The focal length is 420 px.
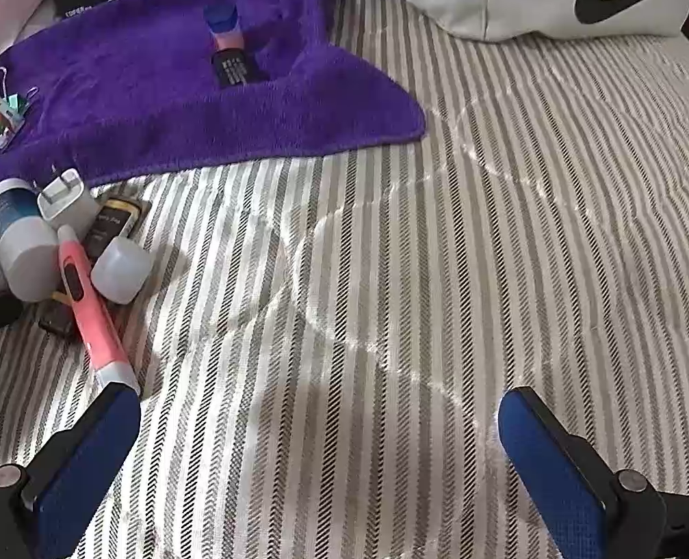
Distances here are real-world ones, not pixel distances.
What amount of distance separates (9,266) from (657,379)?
28.8cm

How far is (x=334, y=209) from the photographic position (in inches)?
7.26

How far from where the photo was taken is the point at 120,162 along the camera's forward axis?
0.196 m

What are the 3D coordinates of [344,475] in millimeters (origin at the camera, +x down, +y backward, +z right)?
(67, -132, 1)

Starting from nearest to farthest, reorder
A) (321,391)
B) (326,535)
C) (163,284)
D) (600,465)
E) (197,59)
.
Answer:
(600,465)
(326,535)
(321,391)
(163,284)
(197,59)

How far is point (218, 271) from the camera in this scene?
0.575ft

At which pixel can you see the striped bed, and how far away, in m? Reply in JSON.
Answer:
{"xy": [517, 246], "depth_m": 0.168}

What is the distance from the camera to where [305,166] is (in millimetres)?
197

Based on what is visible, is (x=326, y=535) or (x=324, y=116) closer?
(x=326, y=535)

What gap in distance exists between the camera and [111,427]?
0.084 m

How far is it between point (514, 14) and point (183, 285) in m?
0.248

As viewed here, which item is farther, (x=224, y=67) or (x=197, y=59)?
(x=197, y=59)

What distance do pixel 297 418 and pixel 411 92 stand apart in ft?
0.598

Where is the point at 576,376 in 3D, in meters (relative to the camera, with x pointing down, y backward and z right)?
(0.037, -0.140, 0.089)

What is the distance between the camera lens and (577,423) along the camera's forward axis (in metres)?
0.132

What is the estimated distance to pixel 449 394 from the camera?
0.469 feet

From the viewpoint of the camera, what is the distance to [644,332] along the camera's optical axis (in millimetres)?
144

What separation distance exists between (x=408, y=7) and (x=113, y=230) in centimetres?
26.3
